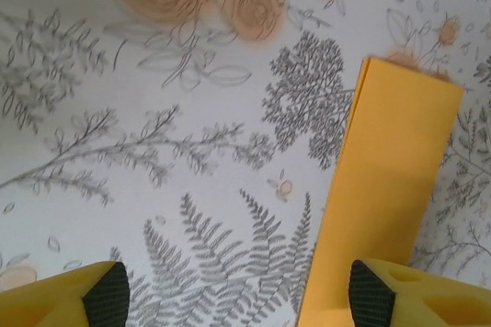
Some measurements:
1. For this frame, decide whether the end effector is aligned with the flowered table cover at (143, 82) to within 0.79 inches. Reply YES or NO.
NO.
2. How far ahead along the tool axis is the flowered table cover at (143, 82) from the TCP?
Roughly 6.7 centimeters.
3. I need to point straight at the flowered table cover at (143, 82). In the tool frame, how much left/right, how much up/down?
Left 3.7 centimeters; up 3.3 centimeters.
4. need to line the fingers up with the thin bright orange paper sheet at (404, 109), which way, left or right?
Right.
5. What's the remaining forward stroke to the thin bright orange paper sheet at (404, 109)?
Roughly 13.5 centimeters.
